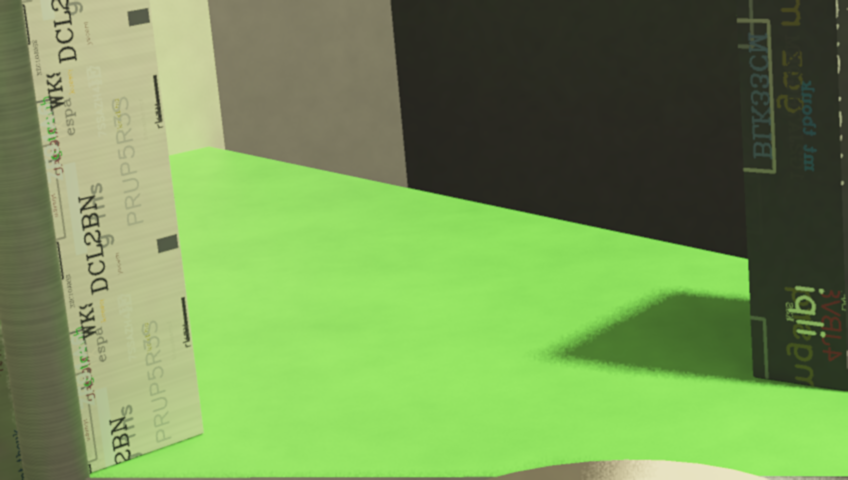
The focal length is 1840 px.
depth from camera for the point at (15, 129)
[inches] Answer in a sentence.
That's 22.7 inches.
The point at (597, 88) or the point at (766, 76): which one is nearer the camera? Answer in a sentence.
The point at (766, 76) is closest.
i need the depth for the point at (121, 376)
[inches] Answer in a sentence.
It's 25.8 inches away.
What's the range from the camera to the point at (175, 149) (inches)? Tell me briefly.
Around 47.1 inches.
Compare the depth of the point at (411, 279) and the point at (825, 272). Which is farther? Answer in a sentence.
My answer is the point at (411, 279).
